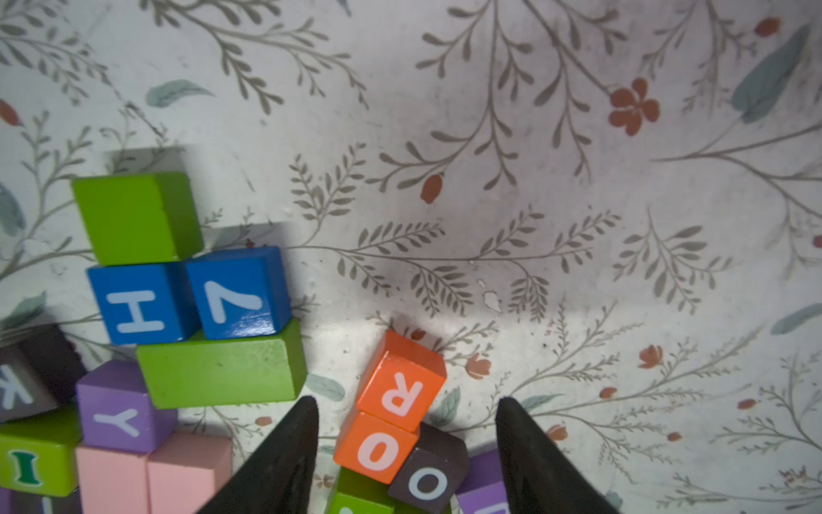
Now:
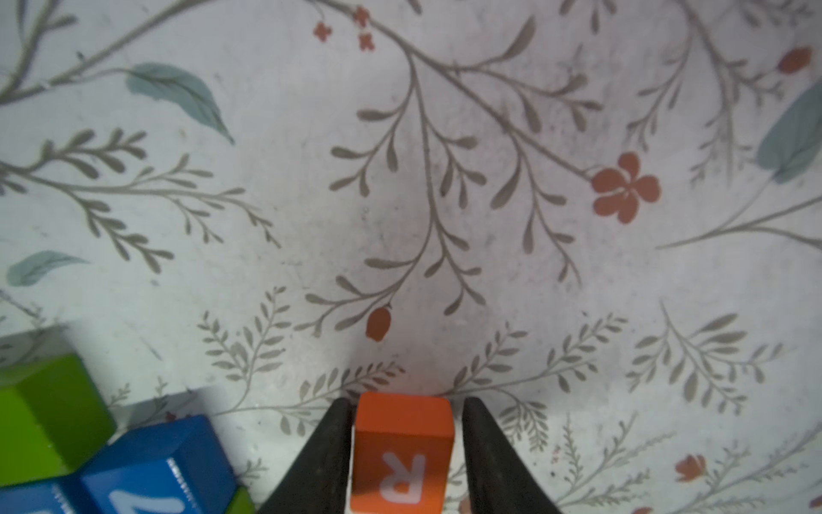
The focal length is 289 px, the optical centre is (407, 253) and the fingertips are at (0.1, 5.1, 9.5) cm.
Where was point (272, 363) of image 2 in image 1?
[342, 209]
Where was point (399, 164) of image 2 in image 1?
[471, 56]
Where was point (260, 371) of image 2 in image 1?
[331, 214]
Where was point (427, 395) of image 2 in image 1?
[458, 257]
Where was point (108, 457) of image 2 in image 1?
[204, 258]
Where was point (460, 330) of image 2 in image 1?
[493, 205]
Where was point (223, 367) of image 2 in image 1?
[302, 206]
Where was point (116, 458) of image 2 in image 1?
[214, 257]
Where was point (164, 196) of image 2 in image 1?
[287, 49]
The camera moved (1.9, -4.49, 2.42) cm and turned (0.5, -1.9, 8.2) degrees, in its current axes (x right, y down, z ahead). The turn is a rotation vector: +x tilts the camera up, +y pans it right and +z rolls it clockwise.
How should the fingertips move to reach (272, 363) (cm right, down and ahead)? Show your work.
Match in image 1: (342, 209)
Lens distortion: small
With the camera's turn undone = (342, 209) rotated by (-0.5, 1.9, -8.2) degrees = (347, 221)
Disparity in y = 221 - 363 = -142 px
Pixels from centre = 221 - 253 = -32 px
Depth = (focal length * move down - pixels from centre * move ahead) / disparity = (289 * (-4.49) - (-32) * 2.42) / (-142) = (-1297.61 - (-77.44)) / (-142) = -1220.17 / (-142) = 8.6 cm
Right of the camera ~ -4.0 cm
Down from the camera ~ 3.1 cm
From the fingertips = (right, down, depth) - fingertips = (-4.0, 3.1, 8.6) - (0.1, 5.1, 9.5) = (-4.1, -2.0, -0.9) cm
Would the fingertips close on that exact spot? no
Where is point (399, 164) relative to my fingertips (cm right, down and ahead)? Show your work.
Match in image 1: (471, 56)
Lens distortion: small, but non-square pixels can throw off triangulation
Estimated depth ~ 7.8 cm
Right of the camera = (x - centre x) * depth / focal length = (399 - 407) * 7.8 / 289 = -0.2 cm
Down from the camera = (y - centre y) * depth / focal length = (164 - 253) * 7.8 / 289 = -2.4 cm
From the fingertips = (right, down, depth) - fingertips = (-0.2, -2.4, 7.8) - (0.1, 5.1, 9.5) = (-0.3, -7.5, -1.7) cm
Would the fingertips close on that exact spot? no
